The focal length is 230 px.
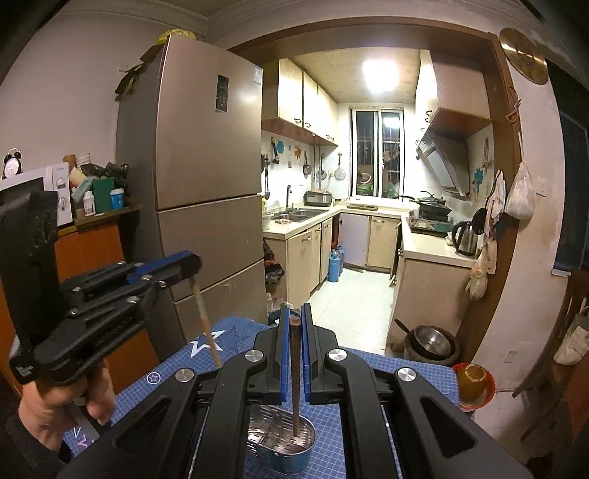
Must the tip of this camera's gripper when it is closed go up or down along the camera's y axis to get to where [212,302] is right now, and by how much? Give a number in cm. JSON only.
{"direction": "down", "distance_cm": 18.8}

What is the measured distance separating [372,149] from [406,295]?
2.397 metres

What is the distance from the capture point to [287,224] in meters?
1.868

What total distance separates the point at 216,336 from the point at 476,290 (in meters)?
1.240

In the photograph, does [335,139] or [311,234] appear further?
[335,139]

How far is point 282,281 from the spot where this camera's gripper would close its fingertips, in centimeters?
158.5

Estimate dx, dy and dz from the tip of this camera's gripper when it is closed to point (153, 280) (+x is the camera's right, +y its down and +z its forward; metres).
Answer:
(-0.100, -0.015, 0.009)

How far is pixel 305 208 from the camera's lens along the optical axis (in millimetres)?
2778

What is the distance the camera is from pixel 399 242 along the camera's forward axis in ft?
7.817

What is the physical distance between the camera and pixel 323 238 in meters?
2.297

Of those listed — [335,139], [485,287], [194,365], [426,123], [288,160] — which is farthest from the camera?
[335,139]

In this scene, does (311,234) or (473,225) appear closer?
(473,225)

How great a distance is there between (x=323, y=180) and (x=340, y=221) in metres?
0.761

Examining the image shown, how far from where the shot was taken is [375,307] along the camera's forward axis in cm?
207.1

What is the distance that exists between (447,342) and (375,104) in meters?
3.030

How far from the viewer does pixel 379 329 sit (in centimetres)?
174.6

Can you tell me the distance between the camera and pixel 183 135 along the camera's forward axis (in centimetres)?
65.6

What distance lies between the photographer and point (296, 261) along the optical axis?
1792 millimetres

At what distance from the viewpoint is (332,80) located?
6.502 feet

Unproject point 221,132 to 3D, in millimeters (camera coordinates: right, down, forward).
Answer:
(-292, -481, 797)

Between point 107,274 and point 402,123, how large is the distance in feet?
11.372

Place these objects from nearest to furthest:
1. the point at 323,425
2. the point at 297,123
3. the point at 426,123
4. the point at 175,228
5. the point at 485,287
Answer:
the point at 323,425
the point at 175,228
the point at 485,287
the point at 426,123
the point at 297,123

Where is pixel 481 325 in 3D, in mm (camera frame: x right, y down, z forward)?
(1055, 418, 892)

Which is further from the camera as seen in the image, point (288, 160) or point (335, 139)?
point (335, 139)

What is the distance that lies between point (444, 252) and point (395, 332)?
66.3cm

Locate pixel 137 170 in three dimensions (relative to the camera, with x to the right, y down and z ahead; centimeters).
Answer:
(-61.8, -32.1, 70.3)

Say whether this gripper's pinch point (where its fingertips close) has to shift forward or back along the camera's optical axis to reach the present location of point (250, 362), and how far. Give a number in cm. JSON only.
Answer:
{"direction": "back", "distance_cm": 5.5}
